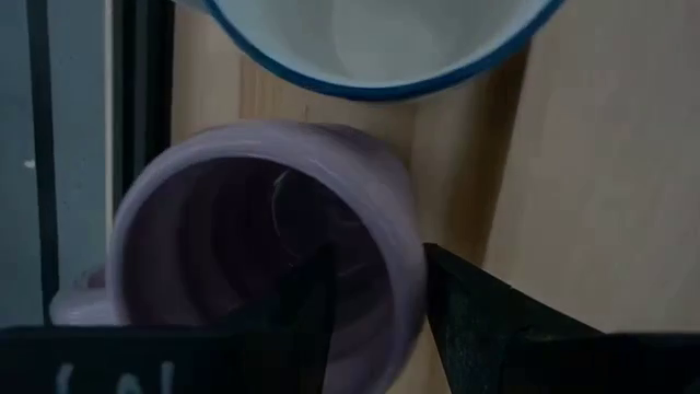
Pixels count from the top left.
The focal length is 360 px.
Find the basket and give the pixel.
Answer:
Not in the image
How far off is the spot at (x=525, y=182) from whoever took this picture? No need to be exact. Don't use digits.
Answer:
Thirteen centimetres
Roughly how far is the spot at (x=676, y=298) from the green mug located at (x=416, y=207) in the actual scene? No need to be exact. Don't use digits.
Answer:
Not in view
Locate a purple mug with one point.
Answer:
(x=264, y=263)
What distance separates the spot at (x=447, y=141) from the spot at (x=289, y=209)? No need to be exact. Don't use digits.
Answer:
Seven centimetres
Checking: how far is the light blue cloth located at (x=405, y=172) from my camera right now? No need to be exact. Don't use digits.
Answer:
Not in view
